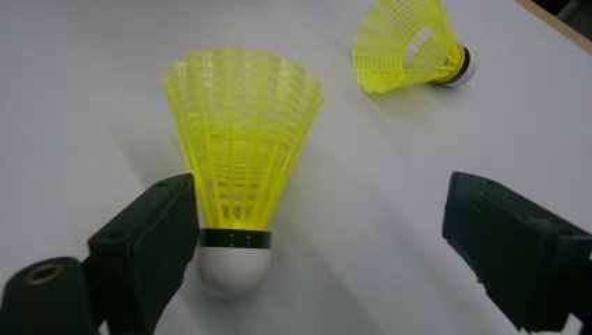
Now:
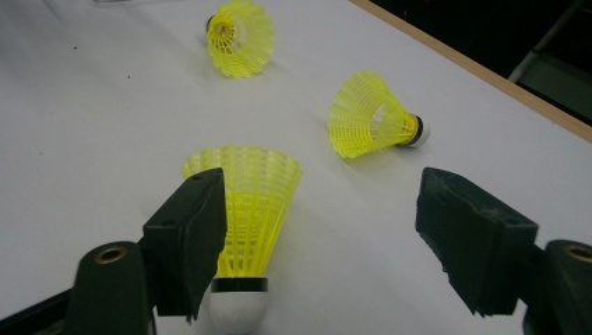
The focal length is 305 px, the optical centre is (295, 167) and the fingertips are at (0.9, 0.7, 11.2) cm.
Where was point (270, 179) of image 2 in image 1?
[281, 101]
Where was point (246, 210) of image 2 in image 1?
[247, 141]
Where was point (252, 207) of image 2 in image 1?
[254, 138]
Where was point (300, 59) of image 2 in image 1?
out of view
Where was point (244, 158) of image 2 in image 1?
[247, 67]
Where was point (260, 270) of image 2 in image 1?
[262, 221]
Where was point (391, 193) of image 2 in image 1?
[423, 140]
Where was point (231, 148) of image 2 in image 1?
[228, 52]
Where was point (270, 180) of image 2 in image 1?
[281, 103]
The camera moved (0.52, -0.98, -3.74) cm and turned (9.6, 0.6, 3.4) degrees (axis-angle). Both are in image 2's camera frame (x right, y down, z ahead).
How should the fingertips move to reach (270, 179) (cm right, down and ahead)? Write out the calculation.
Same point in image 1: (281, 101)
Lens distortion: small
With the camera's turn undone = (281, 101) rotated by (-9.6, -0.6, -3.4) degrees = (276, 154)
Parallax in y = 154 - 179 = -25 px
Pixels from centre = 154 - 167 = -13 px
Depth = (focal length * move down - pixels from centre * move ahead) / parallax = (305 * (-0.98) - (-13) * (-3.74)) / (-25) = (-298.9 - 48.62) / (-25) = -347.52 / (-25) = 13.9 cm
Right of the camera = (x - centre x) * depth / focal length = (270 - 295) * 13.9 / 305 = -1.1 cm
Down from the camera = (y - centre y) * depth / focal length = (179 - 167) * 13.9 / 305 = 0.5 cm
Offset = (right, down, depth) - fingertips = (-1.1, 0.5, 13.9) - (0.9, 0.7, 11.2) = (-2.0, -0.2, 2.7) cm
Would the fingertips close on that exact spot? no
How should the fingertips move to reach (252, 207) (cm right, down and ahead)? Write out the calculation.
Same point in image 1: (254, 138)
Lens distortion: small
With the camera's turn undone = (254, 138) rotated by (-9.6, -0.6, -3.4) degrees = (251, 192)
Parallax in y = 192 - 207 = -15 px
Pixels from centre = 192 - 167 = 25 px
Depth = (focal length * move down - pixels from centre * move ahead) / parallax = (305 * (-0.98) - 25 * (-3.74)) / (-15) = (-298.9 - (-93.5)) / (-15) = -205.4 / (-15) = 13.7 cm
Right of the camera = (x - centre x) * depth / focal length = (252 - 295) * 13.7 / 305 = -1.9 cm
Down from the camera = (y - centre y) * depth / focal length = (207 - 167) * 13.7 / 305 = 1.8 cm
Offset = (right, down, depth) - fingertips = (-1.9, 1.8, 13.7) - (0.9, 0.7, 11.2) = (-2.8, 1.1, 2.5) cm
Would the fingertips close on that exact spot? no
